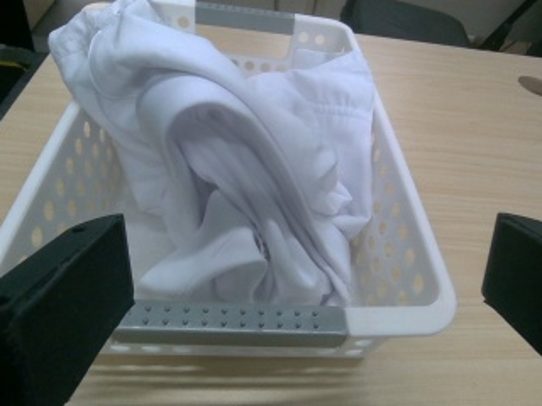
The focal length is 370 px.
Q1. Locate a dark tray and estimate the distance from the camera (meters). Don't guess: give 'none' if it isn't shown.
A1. none

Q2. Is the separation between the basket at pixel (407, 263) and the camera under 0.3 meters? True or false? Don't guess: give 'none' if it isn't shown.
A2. true

